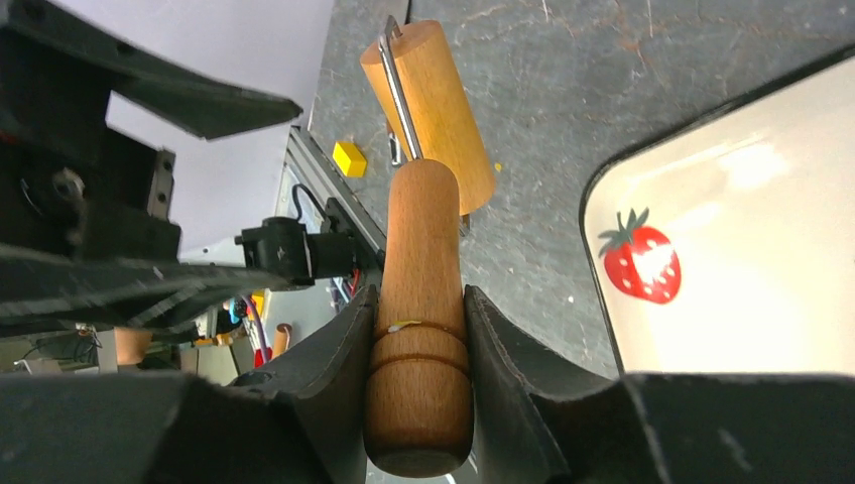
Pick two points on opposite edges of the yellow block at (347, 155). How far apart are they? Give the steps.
Actual size ≈ 5.5 cm
Endpoints: (339, 142), (360, 176)
Size in pixels = √((360 - 339)² + (176 - 142)²) = 40 px
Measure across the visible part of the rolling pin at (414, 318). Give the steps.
Actual size ≈ 2.4 cm
Endpoints: (377, 318), (463, 318)
Size in pixels = 463 - 377 = 86 px
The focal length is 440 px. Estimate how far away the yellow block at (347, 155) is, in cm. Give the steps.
Depth = focal length · actual size / size in pixels = 440 · 5.5 / 40 = 60.5 cm
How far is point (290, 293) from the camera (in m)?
0.83
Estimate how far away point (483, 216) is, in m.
0.41
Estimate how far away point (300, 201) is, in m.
0.77
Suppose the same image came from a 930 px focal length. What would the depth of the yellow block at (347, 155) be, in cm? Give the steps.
Depth = focal length · actual size / size in pixels = 930 · 5.5 / 40 = 127.9 cm
